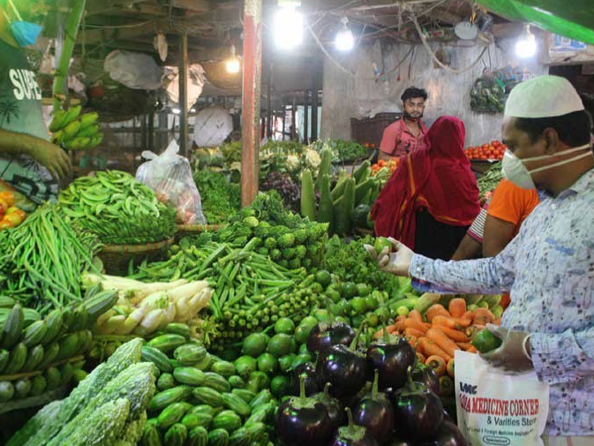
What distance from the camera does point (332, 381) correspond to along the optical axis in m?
2.10

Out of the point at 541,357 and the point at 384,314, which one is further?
the point at 384,314

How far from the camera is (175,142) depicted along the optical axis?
4.65m

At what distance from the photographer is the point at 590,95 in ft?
13.0

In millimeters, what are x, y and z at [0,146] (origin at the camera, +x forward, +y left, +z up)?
(3145, 1591, 412)

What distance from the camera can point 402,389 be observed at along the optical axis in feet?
7.16

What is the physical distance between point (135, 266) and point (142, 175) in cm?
89

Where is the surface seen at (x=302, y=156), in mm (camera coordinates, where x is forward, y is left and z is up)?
(6913, -61, 774)

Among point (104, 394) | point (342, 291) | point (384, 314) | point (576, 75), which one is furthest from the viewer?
point (576, 75)

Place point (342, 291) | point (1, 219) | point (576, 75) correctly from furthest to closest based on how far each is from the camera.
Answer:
1. point (576, 75)
2. point (342, 291)
3. point (1, 219)

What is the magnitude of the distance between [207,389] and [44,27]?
5.04m

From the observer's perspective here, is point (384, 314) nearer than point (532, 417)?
No

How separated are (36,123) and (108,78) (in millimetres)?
6683

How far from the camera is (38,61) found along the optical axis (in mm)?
7137

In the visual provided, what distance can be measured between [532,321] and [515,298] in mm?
141

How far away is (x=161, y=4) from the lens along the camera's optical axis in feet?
25.7

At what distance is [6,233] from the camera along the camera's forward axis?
8.99 ft

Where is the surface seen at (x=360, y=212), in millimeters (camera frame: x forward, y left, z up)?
(5902, -635, 105)

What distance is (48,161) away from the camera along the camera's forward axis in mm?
3240

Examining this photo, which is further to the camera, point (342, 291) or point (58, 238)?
point (342, 291)

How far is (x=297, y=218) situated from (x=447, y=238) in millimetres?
1406

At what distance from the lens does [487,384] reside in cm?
212

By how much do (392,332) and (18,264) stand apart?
6.39 ft
